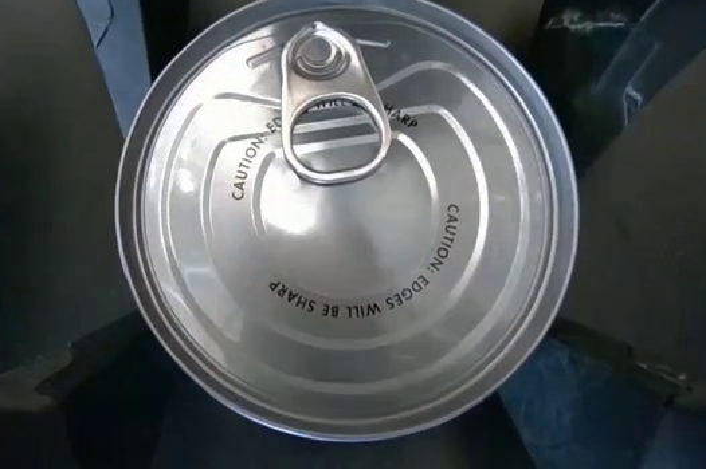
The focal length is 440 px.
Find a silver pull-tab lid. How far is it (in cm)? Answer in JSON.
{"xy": [324, 69], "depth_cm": 8.3}
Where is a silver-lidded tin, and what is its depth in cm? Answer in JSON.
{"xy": [348, 243], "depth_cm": 8.3}
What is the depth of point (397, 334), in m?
0.08
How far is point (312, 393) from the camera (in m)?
0.07
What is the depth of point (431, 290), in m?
0.08
